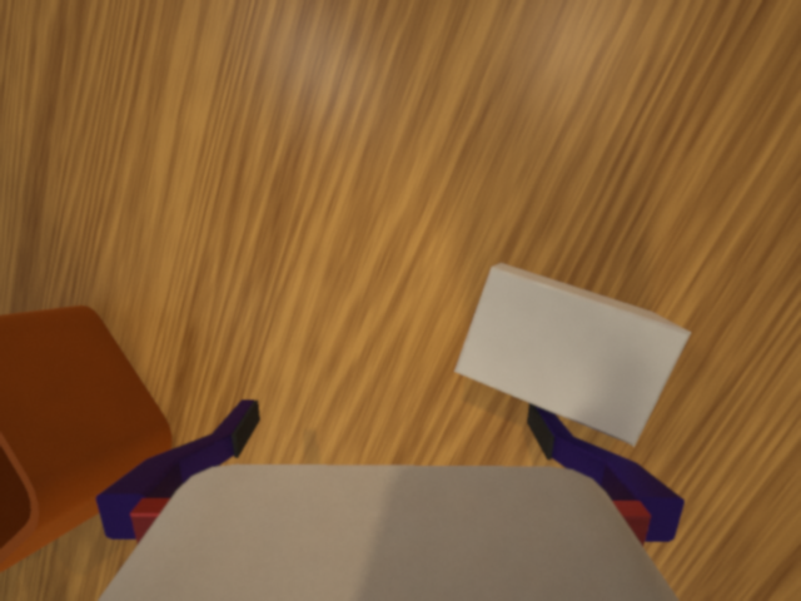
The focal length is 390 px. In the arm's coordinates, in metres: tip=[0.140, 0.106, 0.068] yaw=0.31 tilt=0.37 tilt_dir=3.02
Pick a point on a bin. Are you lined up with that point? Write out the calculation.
Bin: pixel (65, 423)
Going straight down, the gripper lands at: (422, 378)
Error right in the picture ≈ -0.193 m
Error up in the picture ≈ -0.034 m
Picture right, in the arm's axes = (cos(yaw), sin(yaw)) = (cos(0.31), sin(0.31)) = (0.952, 0.305)
Picture up, in the arm's axes = (-sin(yaw), cos(yaw)) = (-0.305, 0.952)
Move = error right × picture right + error up × picture up = -0.193 × (0.952, 0.305) + (-0.034) × (-0.305, 0.952) = (-0.173, -0.091) m
Target = tip + move = (0.140, 0.106) + (-0.173, -0.091) = (-0.033, 0.015) m
Length of the move = √((-0.173)² + (-0.091)²) = 0.195 m
Lined up (within 0.02 m)? 0.195 ≥ 0.02, so no
